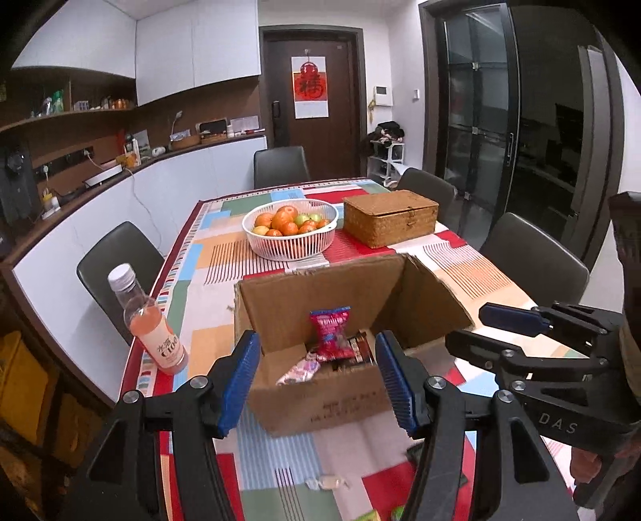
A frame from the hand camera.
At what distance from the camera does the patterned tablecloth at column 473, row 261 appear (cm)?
56.2 cm
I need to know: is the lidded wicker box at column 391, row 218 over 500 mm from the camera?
Yes
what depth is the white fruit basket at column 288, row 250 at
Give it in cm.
57.4 cm
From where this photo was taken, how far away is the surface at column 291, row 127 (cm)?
209.5 cm
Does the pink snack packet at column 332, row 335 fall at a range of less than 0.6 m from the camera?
Yes
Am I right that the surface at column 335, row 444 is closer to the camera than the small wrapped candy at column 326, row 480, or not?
No
